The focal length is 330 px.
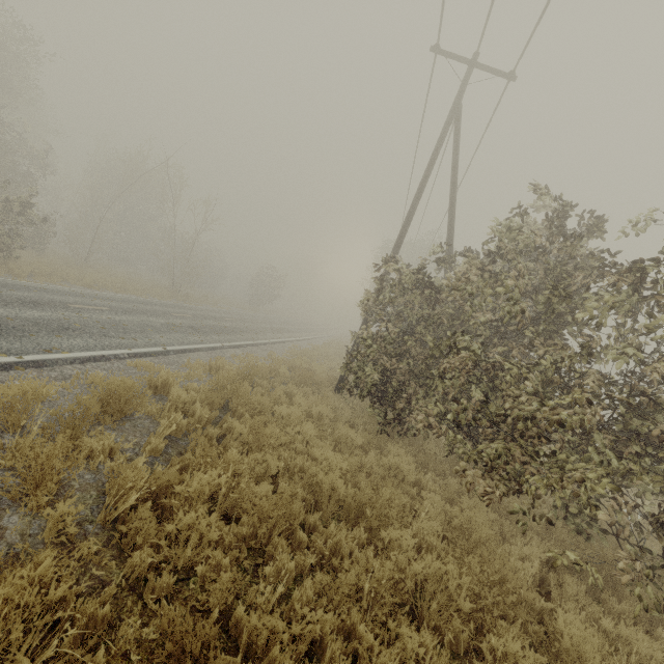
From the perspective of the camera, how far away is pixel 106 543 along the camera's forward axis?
313cm

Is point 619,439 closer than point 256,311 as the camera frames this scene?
Yes

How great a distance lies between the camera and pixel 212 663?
82.9 inches

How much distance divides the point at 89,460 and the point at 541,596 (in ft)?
20.4

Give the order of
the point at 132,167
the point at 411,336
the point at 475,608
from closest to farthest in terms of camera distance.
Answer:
the point at 475,608 < the point at 411,336 < the point at 132,167

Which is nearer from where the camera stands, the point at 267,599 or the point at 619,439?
the point at 267,599

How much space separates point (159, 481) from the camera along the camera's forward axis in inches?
141

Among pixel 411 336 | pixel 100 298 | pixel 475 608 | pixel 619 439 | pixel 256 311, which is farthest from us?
pixel 256 311

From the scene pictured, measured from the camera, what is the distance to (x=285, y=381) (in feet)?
34.8

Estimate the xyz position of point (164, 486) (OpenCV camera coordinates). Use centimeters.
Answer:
(-186, 171, 369)

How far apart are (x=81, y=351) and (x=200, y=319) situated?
9.78 meters

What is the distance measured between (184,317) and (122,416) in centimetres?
1092

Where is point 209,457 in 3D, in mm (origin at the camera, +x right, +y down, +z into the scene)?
(-1578, 1605, 4262)

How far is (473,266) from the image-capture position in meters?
6.79

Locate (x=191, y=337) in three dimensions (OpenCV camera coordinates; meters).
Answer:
(-5.03, 0.20, 11.88)

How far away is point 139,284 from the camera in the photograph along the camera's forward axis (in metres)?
24.3

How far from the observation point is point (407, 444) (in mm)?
7809

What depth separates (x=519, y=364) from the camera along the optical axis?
588cm

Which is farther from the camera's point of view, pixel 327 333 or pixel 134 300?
pixel 327 333

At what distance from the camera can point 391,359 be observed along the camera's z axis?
850 centimetres

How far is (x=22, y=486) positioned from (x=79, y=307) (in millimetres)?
9119
